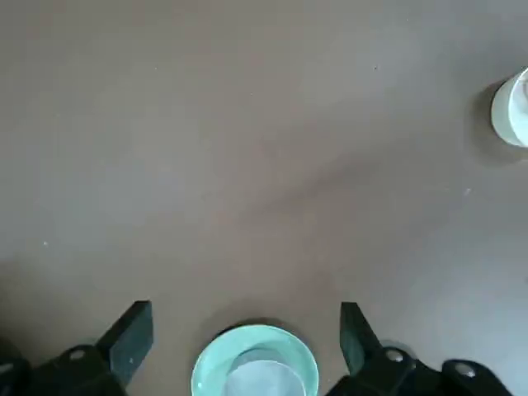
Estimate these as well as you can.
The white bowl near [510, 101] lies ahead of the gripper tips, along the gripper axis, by 28 centimetres.
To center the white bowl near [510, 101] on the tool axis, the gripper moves 32 centimetres right and 15 centimetres up.
